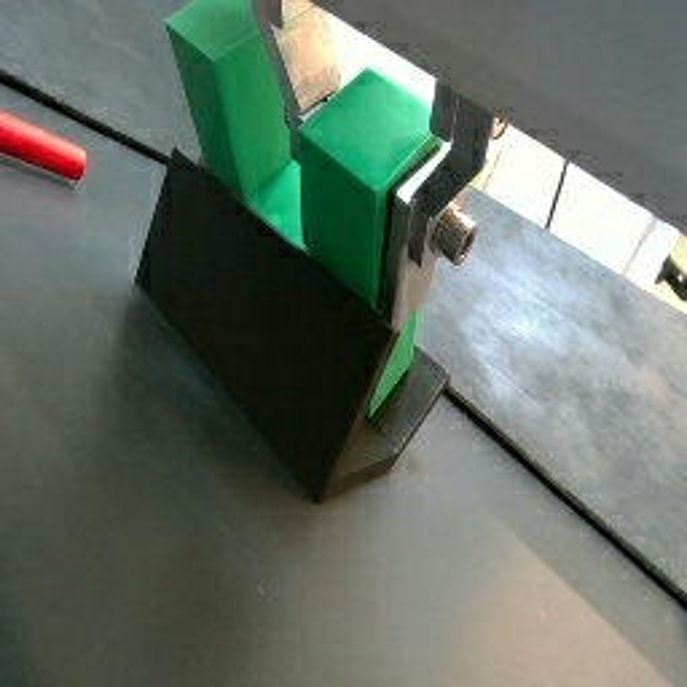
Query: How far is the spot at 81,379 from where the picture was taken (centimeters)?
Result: 11.9 cm, roughly.
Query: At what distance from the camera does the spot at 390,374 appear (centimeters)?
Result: It's 18.3 cm away.
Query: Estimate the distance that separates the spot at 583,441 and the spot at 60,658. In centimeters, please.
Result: About 34.5 cm apart.
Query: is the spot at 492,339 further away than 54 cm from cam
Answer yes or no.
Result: no
